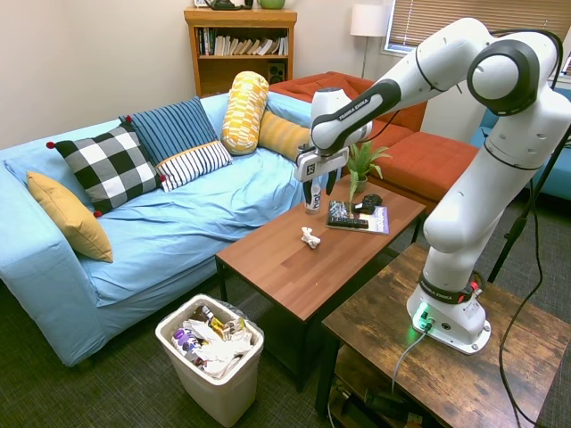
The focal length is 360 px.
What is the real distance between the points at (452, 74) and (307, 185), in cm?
50.3
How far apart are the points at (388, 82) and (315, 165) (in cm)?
35.6
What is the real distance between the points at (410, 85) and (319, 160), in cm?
37.0
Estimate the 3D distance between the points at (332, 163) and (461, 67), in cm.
47.3
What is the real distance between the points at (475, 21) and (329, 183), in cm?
59.7
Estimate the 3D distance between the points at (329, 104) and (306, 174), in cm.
20.6
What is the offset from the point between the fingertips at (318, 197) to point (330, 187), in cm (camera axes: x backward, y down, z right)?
0.2, -3.2, 3.8
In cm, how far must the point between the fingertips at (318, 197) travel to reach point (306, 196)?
5.5
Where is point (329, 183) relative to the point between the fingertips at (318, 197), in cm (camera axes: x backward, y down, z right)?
0.6, -4.6, 3.4
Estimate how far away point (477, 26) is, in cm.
64.7
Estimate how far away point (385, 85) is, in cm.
74.3
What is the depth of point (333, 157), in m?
1.084
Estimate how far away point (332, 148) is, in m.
0.876
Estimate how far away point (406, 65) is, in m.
0.731
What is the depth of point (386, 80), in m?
0.745
